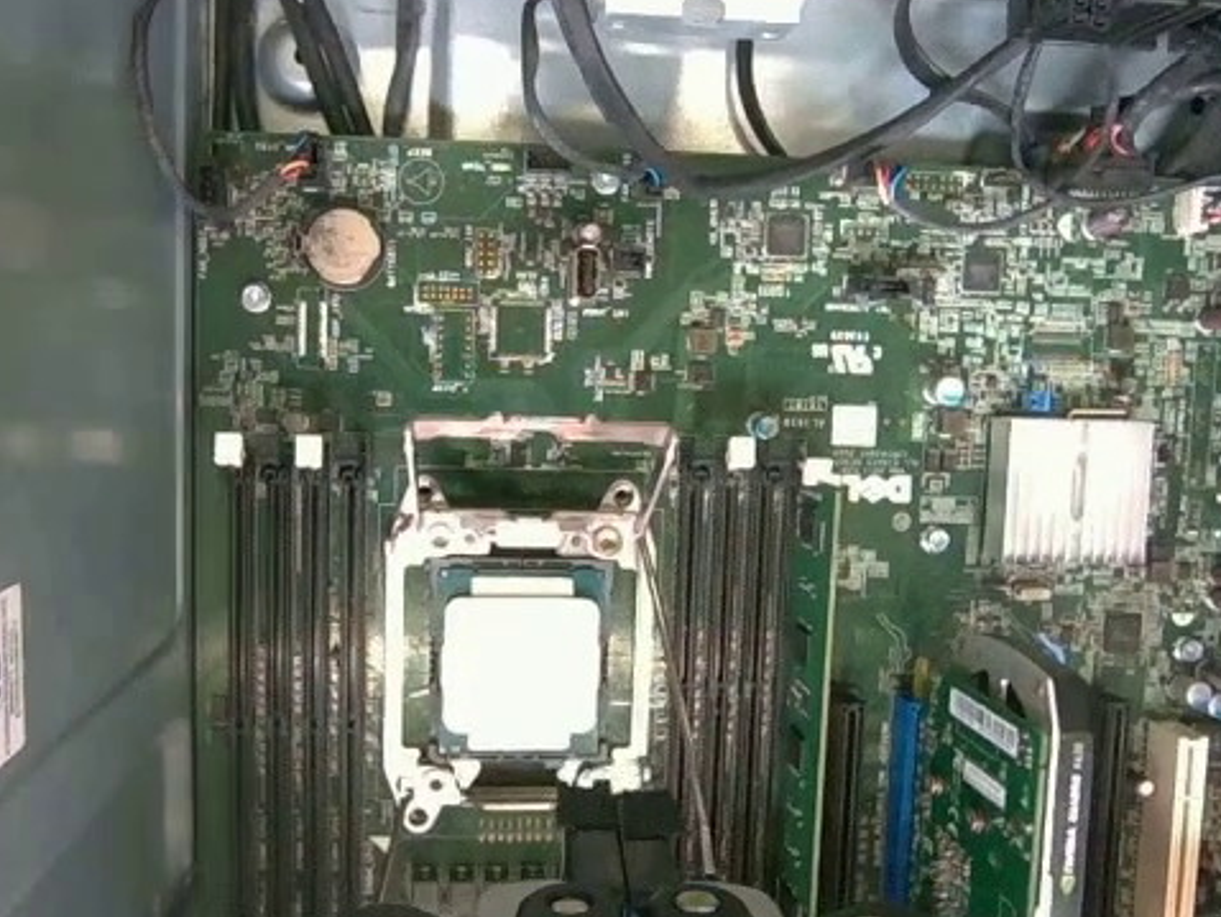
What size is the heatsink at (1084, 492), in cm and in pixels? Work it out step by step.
True span ≈ 4.8 cm
Edges: (990, 490), (1151, 495)
Apparent span = √((1151 - 990)² + (495 - 490)²) = 161 px
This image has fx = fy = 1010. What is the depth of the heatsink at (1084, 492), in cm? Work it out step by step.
Distance from the camera = focal length · true span / apparent span = 1010 · 4.8 / 161 = 30.1 cm
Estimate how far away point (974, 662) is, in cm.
26.8
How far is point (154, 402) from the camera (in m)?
0.252
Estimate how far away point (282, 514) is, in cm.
27.8
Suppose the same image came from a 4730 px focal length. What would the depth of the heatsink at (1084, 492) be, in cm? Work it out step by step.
Distance from the camera = focal length · true span / apparent span = 4730 · 4.8 / 161 = 141.0 cm
